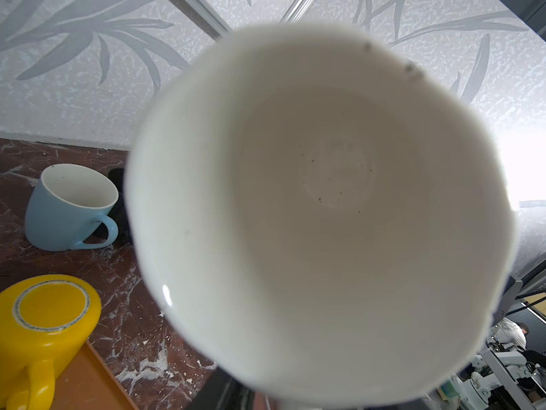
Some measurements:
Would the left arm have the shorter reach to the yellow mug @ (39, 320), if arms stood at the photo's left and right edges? Yes.
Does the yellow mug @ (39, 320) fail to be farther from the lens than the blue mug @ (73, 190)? Yes.
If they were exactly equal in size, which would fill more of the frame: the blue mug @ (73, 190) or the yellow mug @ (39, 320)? The yellow mug.
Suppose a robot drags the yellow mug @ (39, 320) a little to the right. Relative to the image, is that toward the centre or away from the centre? Toward the centre.
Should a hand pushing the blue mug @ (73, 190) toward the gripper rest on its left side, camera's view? Yes.
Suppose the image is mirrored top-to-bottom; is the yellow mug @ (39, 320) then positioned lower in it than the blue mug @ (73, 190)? No.
